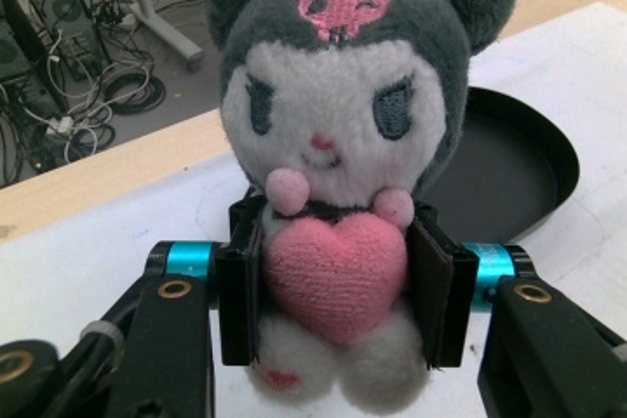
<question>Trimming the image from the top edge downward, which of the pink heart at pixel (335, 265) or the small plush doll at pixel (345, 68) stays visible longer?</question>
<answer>the pink heart</answer>
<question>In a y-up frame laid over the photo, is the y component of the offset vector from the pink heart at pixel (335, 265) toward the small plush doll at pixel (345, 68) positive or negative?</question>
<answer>positive</answer>
